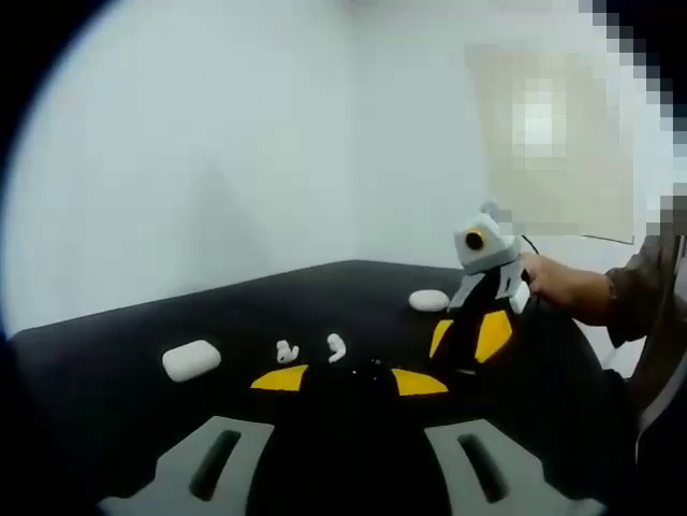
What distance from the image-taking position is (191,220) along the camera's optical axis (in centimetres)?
40.8

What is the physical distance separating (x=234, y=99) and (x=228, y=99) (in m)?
0.019

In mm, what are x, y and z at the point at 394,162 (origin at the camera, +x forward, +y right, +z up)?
(725, 152, 351)

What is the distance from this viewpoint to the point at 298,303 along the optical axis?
14.85 inches

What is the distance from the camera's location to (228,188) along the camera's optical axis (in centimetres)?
46.4

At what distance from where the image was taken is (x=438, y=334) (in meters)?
0.209

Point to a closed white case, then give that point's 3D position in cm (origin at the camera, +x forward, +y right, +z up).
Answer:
(192, 359), at (15.8, -14.4, -8.7)

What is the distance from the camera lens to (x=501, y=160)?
53.5cm

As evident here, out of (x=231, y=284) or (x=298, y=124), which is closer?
(x=231, y=284)

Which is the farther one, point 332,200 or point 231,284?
point 332,200

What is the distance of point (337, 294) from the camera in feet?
1.425

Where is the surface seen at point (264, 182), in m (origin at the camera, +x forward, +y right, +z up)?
(0.538, -0.225, 0.214)

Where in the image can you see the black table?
(129, 418)

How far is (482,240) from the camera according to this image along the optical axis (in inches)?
9.00

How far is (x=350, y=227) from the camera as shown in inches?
32.69

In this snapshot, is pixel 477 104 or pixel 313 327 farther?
pixel 477 104

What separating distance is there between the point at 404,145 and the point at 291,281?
1.888ft

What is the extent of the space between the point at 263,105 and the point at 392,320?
2.006 feet

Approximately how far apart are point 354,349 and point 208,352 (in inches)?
5.88
